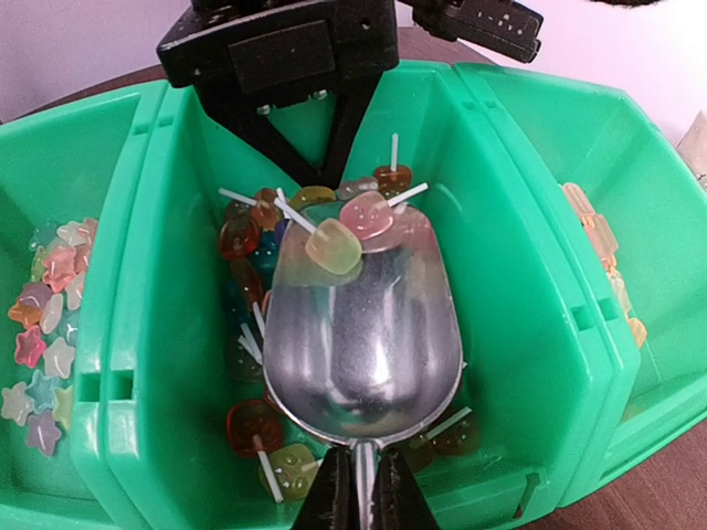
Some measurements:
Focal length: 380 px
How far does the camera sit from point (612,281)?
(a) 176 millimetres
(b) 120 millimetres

a

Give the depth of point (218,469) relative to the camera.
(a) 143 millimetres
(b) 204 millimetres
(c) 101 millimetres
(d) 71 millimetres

c

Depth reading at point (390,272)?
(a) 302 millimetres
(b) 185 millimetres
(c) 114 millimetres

c

